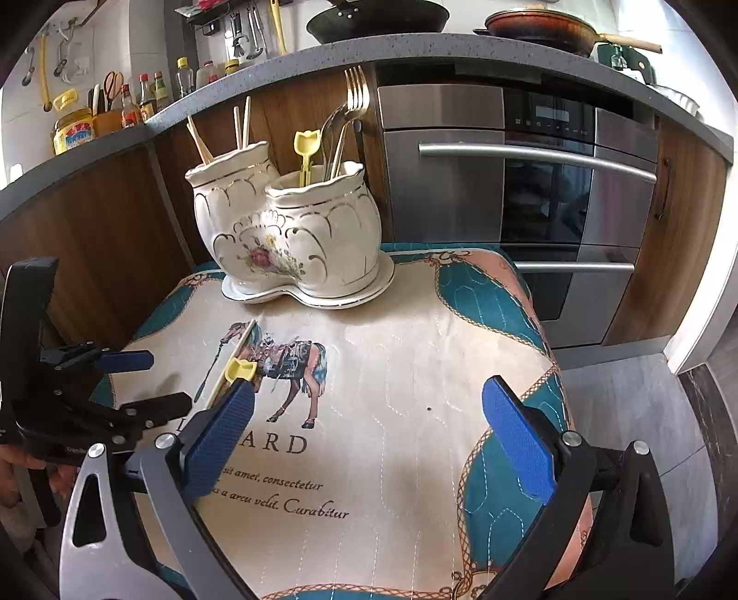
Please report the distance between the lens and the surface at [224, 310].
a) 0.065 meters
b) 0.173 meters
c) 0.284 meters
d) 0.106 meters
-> c
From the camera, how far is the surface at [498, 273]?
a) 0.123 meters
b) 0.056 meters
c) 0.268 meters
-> c
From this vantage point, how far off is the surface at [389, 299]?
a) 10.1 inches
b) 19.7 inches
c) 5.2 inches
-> a
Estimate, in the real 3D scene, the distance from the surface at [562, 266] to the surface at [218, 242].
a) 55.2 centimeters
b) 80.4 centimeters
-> a
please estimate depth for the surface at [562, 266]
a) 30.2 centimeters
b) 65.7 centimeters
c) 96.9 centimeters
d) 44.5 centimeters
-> d
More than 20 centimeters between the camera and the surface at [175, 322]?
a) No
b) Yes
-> b
